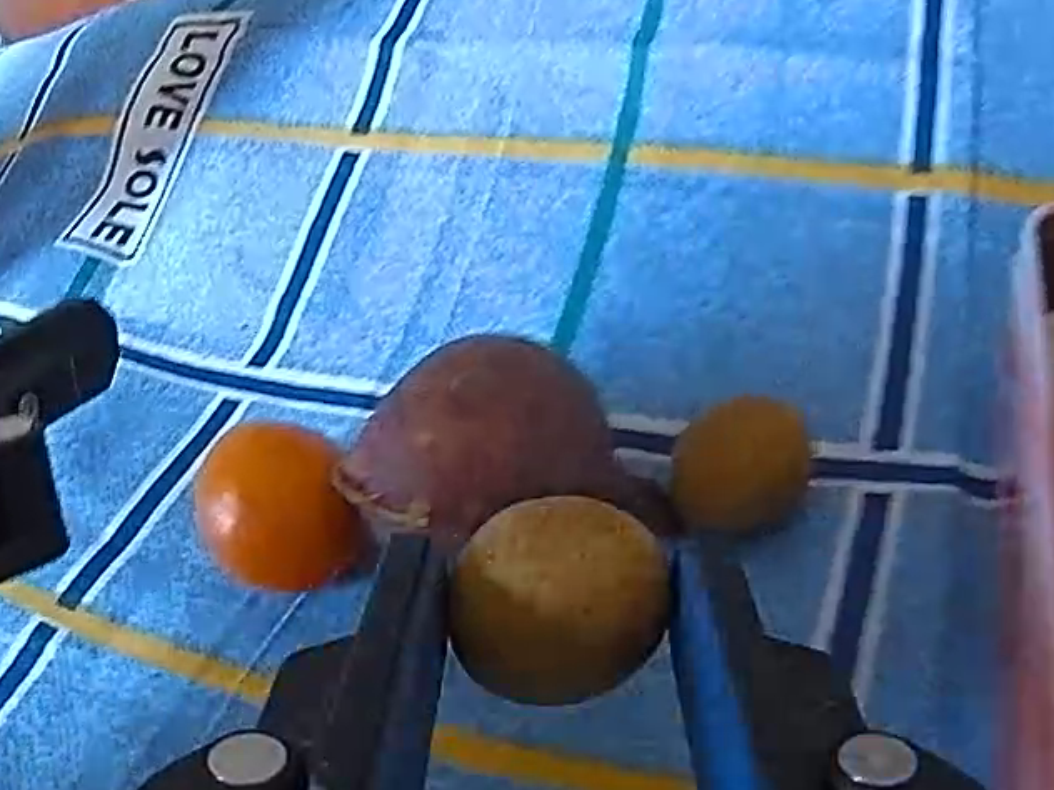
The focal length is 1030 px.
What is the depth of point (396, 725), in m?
0.086
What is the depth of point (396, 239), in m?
0.272
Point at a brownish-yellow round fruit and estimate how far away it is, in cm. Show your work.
Location: (559, 582)
Endpoints: (559, 497), (559, 704)
Apparent span = 704 - 497 = 207 px
Real span ≈ 2.4 cm
Depth = focal length × real span / apparent span = 1030 × 2.4 / 207 = 11.9 cm
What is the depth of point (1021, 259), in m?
0.174
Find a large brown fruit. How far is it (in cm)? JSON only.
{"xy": [496, 425], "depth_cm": 16.9}
